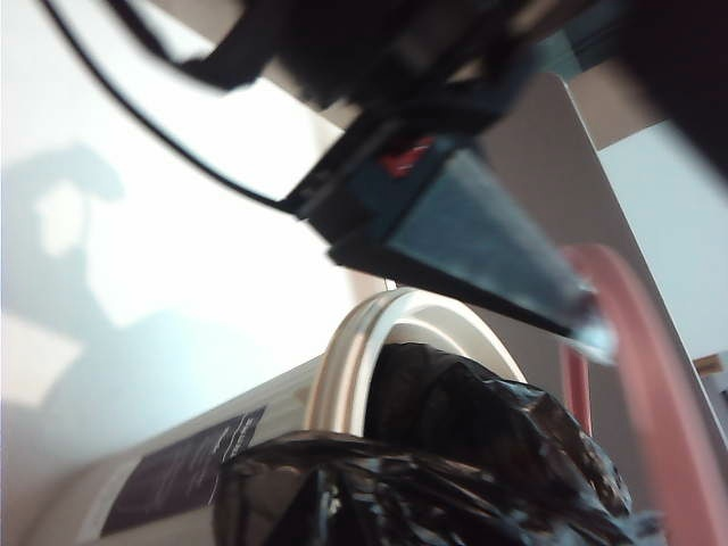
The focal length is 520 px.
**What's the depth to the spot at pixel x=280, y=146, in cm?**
71.0 cm

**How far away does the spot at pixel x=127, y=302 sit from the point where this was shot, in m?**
0.417 m

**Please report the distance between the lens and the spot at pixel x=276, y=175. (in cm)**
67.2 cm

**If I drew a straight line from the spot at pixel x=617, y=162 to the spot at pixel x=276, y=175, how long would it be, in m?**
1.517 m

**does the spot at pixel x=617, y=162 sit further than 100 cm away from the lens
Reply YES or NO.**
YES

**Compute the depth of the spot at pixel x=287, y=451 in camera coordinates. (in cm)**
15.1 cm

